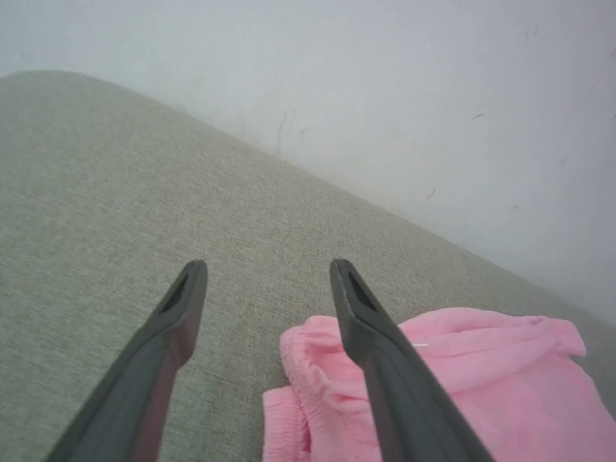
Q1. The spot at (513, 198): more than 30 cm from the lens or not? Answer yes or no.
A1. Yes

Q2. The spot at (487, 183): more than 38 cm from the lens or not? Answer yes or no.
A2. Yes

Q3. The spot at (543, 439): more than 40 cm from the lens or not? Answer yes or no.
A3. No

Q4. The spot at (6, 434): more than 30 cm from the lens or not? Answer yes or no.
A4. No

